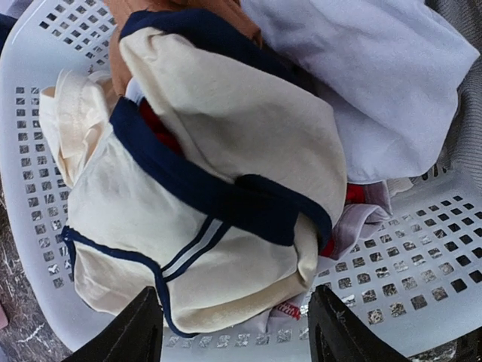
In the gripper's own coordinates, how far up or down is the white basket @ x=422, y=256 from its approach axis in inches?

Offset is 0.3 in up.

need to line the fingers up with the white basket @ x=422, y=256, which way, left or right?

Right, I think.

Which horizontal and vertical shift centers the end effector on the cream underwear @ x=219, y=196 in inches?

Jog 0.2 in to the left and 1.7 in up.

How far should the end effector advance along its axis to be level with the white basket @ x=422, y=256 in inches?

Roughly 0.6 in ahead of the tips.

